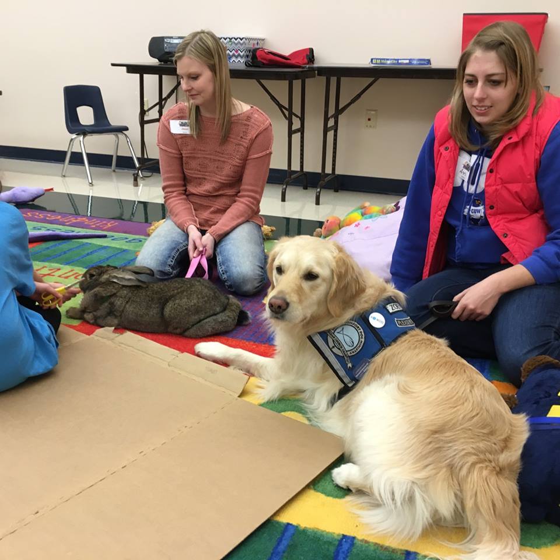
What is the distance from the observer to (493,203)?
2152mm

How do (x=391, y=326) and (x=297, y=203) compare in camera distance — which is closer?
(x=391, y=326)

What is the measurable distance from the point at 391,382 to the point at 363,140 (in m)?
4.40

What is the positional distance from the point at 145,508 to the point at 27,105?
674cm

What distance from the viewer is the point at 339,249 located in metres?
1.88

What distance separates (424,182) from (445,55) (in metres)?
3.23

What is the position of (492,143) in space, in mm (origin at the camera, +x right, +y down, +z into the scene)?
(831, -533, 2127)

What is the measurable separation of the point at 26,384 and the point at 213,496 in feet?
2.86

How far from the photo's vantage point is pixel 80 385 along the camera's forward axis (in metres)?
1.95

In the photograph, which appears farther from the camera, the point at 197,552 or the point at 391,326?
the point at 391,326

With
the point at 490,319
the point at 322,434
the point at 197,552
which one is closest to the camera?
the point at 197,552

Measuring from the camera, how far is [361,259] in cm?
302

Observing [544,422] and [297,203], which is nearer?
[544,422]

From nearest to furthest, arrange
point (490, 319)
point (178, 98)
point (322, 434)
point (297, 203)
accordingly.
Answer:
1. point (322, 434)
2. point (490, 319)
3. point (297, 203)
4. point (178, 98)

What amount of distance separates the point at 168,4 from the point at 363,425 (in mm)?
5580

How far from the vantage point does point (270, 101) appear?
5789mm

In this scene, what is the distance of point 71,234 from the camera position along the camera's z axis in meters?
3.73

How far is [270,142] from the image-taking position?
3121 mm

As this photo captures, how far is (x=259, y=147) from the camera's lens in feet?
10.0

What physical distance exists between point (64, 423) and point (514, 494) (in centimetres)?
132

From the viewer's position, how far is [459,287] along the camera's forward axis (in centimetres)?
226

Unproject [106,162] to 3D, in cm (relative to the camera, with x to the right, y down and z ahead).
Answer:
(-213, -144, 666)

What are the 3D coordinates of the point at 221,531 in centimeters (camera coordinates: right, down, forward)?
(-15, 64, 138)
